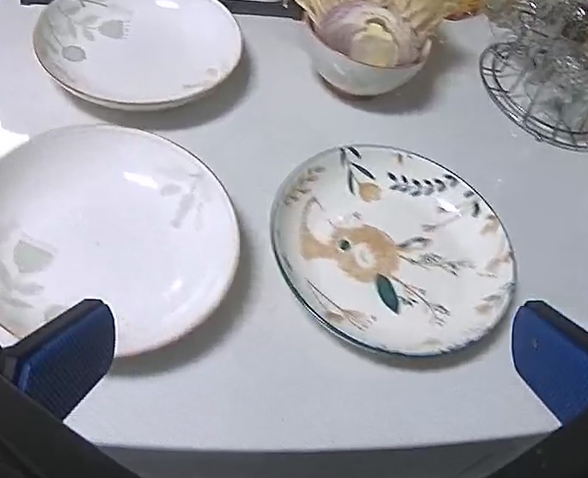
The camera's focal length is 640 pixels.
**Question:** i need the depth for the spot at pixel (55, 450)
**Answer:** It's about 72 mm away.

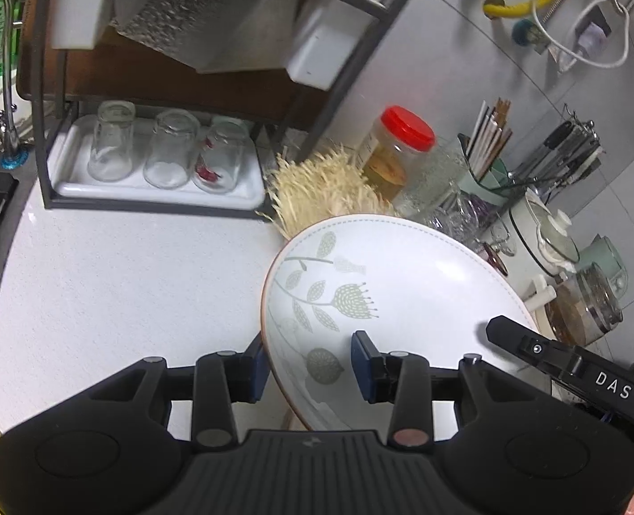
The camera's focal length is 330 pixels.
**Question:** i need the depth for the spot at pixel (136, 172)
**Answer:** It's about 373 mm away.

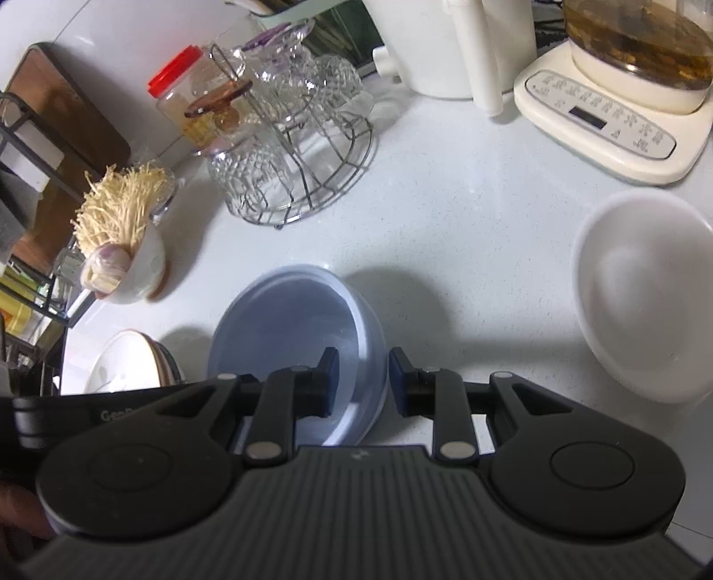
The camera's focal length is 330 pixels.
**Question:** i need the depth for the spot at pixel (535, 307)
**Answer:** It's about 181 mm away.

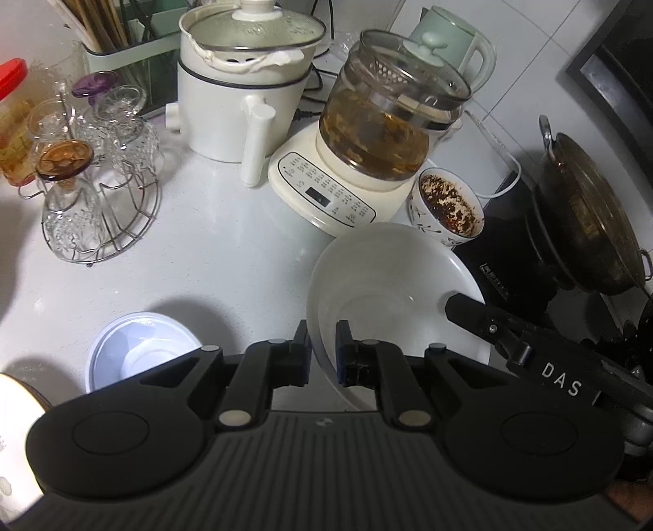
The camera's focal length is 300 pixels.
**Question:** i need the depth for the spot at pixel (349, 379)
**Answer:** It's about 104 mm away.

